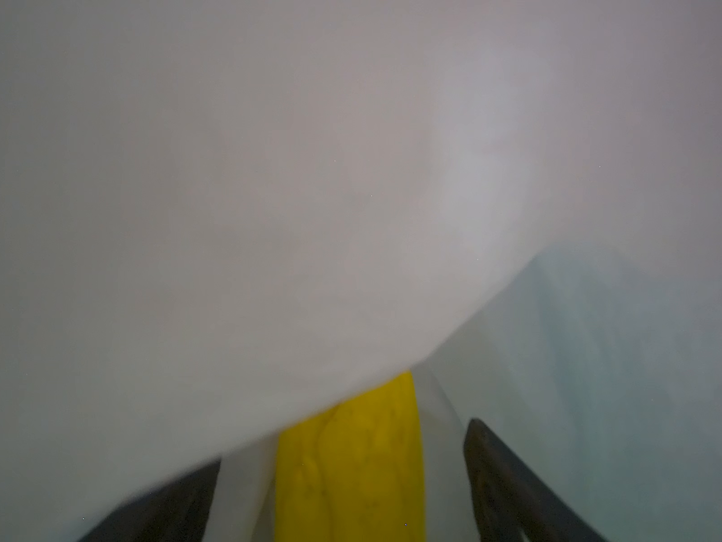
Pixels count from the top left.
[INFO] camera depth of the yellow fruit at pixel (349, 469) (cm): 9
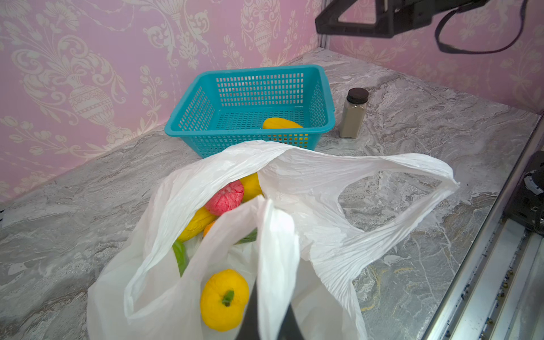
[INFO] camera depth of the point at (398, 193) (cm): 38
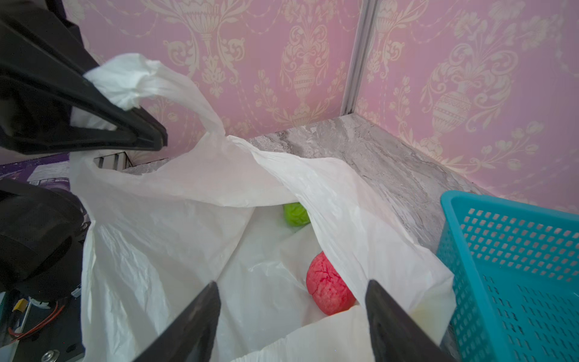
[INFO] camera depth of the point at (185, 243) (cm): 25
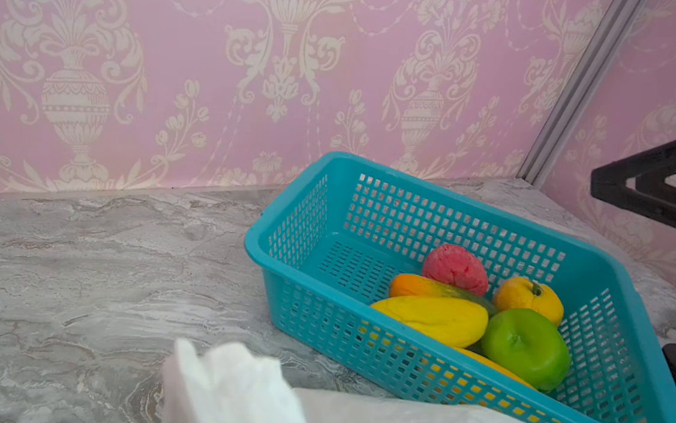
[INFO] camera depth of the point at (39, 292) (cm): 37
